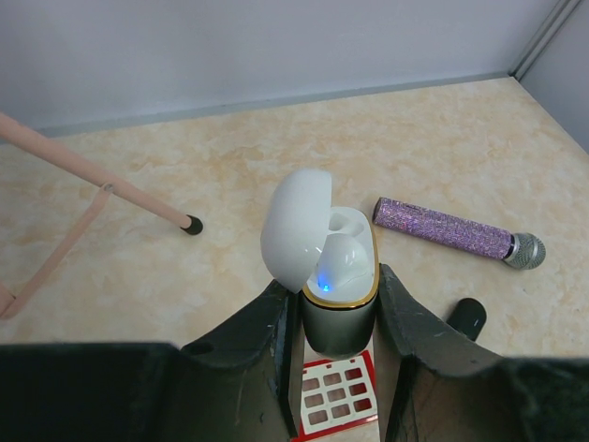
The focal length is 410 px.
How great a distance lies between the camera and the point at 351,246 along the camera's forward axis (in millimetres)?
111

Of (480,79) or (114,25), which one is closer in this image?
(114,25)

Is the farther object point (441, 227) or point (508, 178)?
point (508, 178)

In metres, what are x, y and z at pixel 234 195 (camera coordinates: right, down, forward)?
(-0.073, -0.032, 0.513)

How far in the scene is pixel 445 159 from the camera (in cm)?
63.3

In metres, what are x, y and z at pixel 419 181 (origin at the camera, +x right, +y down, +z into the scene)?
(0.189, -0.060, 0.593)

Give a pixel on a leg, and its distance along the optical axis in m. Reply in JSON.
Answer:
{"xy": [75, 166], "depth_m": 0.293}

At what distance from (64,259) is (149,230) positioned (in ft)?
0.275

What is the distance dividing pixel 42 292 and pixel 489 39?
2.738 feet

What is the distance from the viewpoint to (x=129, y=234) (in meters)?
0.457

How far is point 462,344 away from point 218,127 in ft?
1.749

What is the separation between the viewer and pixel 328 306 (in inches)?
4.25

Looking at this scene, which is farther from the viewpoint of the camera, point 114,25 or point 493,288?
point 493,288

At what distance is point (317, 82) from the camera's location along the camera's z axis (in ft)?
2.192

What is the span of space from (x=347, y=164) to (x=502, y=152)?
0.307 metres

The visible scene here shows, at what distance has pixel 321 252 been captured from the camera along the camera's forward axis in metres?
0.105

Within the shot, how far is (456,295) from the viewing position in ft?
1.610

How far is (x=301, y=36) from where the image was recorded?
1.902ft

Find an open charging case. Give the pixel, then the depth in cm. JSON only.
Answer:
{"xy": [338, 320], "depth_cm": 11.0}
